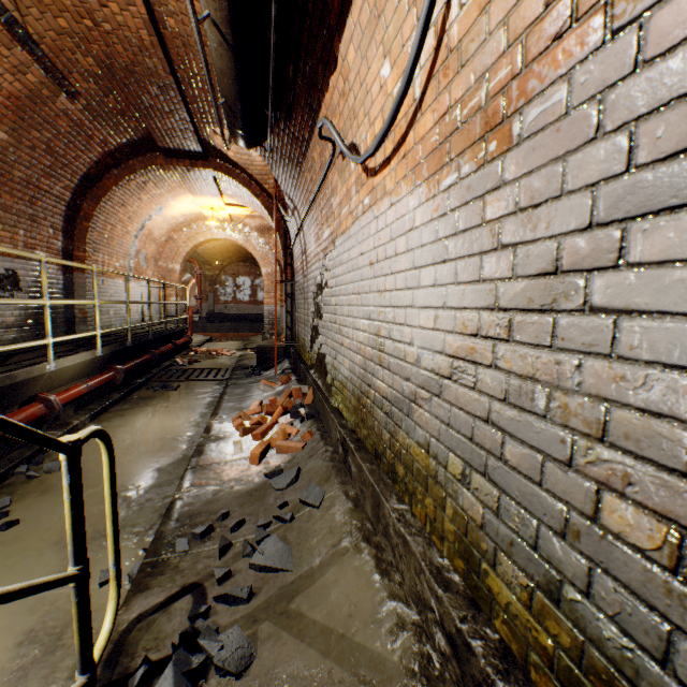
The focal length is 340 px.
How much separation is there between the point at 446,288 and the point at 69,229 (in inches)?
326

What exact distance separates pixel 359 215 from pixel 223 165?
21.2 feet

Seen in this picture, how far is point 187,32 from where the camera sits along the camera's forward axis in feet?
12.8

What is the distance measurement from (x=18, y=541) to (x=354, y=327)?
114 inches

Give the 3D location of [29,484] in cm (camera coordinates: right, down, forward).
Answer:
(-295, 133, 323)

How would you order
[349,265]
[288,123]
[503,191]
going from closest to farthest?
1. [503,191]
2. [349,265]
3. [288,123]

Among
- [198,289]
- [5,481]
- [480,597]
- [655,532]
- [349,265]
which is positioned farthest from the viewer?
[198,289]

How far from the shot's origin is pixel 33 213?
577 centimetres

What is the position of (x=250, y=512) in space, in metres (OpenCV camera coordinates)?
(-0.69, 1.25, 2.55)

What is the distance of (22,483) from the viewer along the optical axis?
10.6 feet

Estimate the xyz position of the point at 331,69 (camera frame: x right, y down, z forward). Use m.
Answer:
(-0.09, -2.06, 2.58)

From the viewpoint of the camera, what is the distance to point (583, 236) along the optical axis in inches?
30.6

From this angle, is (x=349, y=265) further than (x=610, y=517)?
Yes

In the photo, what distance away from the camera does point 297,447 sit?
322 cm

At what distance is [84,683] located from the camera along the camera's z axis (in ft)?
4.34

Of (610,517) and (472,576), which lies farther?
(472,576)

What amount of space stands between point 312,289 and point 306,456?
106 inches

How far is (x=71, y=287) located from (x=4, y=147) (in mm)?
2918

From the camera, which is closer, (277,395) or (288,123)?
(288,123)

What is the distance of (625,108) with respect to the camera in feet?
2.23

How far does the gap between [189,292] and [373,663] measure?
49.2m

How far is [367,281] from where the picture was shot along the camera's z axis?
239cm

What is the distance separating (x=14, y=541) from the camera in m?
2.47
